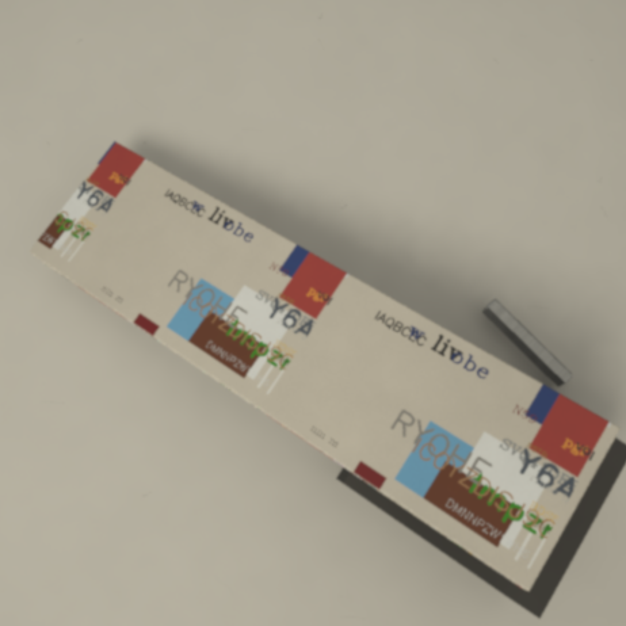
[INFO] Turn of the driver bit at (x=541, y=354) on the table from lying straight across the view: 47 degrees
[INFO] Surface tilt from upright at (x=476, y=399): 78 degrees
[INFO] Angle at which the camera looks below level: 79 degrees
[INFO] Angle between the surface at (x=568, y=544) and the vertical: 90 degrees
